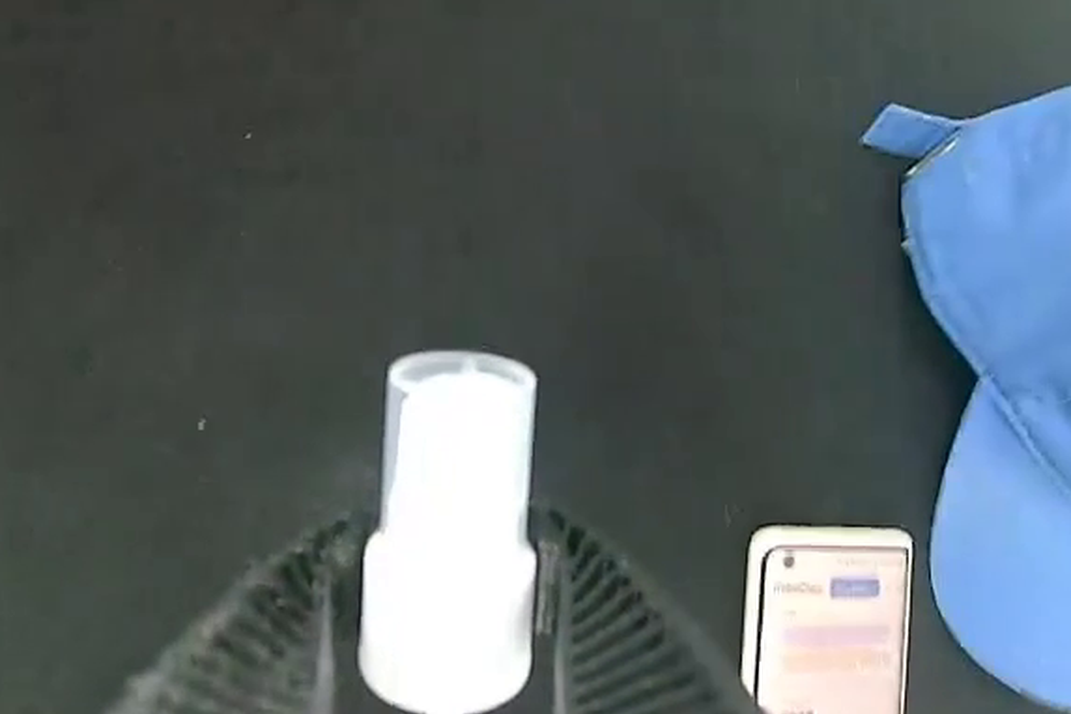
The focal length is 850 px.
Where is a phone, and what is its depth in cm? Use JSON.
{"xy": [828, 671], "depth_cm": 32.7}
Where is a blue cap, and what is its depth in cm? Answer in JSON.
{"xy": [1019, 372], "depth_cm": 33.5}
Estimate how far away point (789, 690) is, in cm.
32.1
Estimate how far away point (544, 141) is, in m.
0.281
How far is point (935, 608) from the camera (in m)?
0.347
